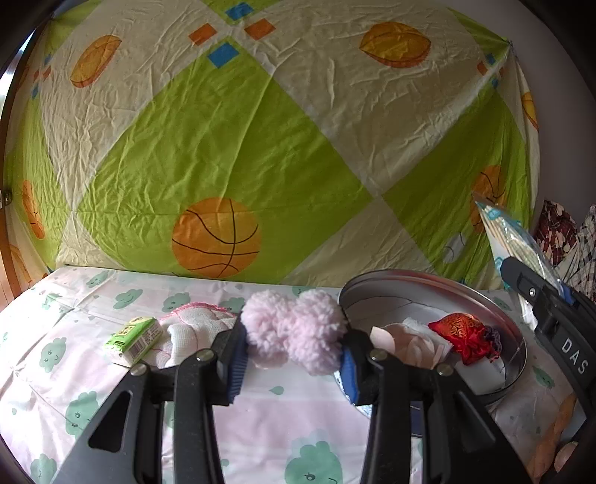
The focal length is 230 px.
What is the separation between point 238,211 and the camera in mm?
321

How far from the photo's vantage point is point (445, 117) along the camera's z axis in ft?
0.91

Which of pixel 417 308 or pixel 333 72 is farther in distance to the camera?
pixel 417 308

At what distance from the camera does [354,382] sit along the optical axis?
0.07 m

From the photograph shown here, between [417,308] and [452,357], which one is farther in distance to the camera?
[417,308]

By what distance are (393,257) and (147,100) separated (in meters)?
0.51

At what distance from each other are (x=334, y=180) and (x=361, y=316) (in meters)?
0.20

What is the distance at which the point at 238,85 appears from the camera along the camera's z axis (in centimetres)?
24.9

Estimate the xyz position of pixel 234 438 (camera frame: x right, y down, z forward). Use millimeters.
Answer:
(-47, 154, 140)

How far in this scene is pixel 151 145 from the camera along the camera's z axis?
266 millimetres

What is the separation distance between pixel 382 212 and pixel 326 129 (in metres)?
0.16

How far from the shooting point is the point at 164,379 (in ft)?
0.22

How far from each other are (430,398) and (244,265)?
0.35 m

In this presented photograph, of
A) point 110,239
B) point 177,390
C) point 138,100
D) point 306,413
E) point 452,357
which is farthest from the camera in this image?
point 110,239

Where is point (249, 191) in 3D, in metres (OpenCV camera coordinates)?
(-0.060, -0.088, 0.309)

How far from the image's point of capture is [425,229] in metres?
0.38

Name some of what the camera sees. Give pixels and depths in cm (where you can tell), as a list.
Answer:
- metal tin [516, 335]
- pink pompom [294, 331]: 8.7 cm

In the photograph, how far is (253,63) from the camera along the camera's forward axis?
236mm
